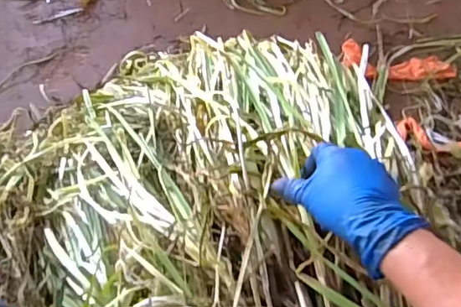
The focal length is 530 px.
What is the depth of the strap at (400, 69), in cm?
123.3
